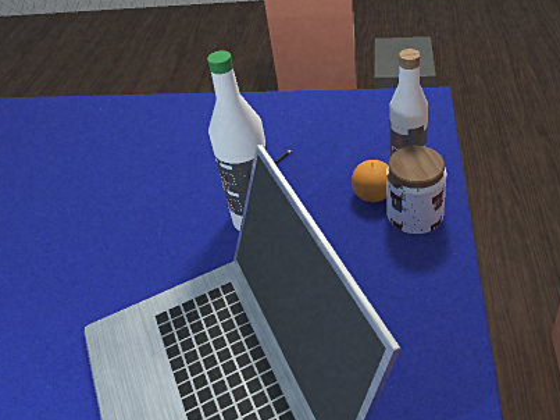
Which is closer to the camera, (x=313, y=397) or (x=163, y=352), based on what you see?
(x=313, y=397)

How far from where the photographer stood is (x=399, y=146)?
35.53 inches

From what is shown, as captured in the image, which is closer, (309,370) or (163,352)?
(309,370)

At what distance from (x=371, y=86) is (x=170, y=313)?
82.65 inches

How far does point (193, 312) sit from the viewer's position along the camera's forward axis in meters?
0.82

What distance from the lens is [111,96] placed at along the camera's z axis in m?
1.25

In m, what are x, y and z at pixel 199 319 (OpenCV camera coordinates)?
(-0.107, 0.145, 0.814)

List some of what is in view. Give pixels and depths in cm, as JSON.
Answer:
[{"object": "laptop", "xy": [238, 383], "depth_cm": 74.1}, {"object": "jar", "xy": [416, 189], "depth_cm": 80.6}, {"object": "bottle", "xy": [232, 134], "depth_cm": 78.2}]

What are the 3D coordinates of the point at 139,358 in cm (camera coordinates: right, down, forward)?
(-17.9, 18.7, 78.7)

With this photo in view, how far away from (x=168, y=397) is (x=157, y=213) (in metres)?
0.33

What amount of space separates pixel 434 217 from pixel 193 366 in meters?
0.39

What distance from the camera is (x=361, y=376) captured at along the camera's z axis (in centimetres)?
58.2

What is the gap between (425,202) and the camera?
81.8 centimetres

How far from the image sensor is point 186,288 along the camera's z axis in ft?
2.80

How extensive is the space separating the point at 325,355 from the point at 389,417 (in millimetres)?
125

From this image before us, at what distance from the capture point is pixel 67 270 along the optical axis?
0.92 m

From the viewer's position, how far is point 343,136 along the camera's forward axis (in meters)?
1.05
